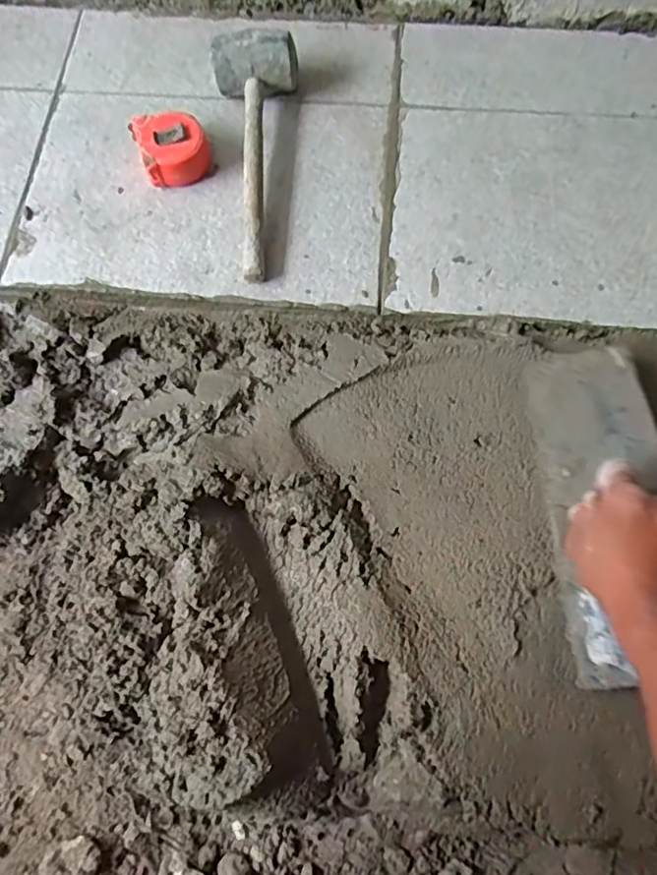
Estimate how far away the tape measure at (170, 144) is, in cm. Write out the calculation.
Opposite edges: (138, 149), (211, 149)
Physical span ≈ 8.0 cm
Span in the image = 211 − 138 = 73 px
Focal length ≈ 570 px
Distance = focal length × physical span ÷ span in the image = 570 × 8.0 ÷ 73 = 62.5 cm
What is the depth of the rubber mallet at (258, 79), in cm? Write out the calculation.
Opposite edges: (227, 33), (263, 280)
Physical span ≈ 26.5 cm
Span in the image = √((263 − 227)² + (280 − 33)²) = 250 px
Distance = focal length × physical span ÷ span in the image = 570 × 26.5 ÷ 250 = 60.4 cm
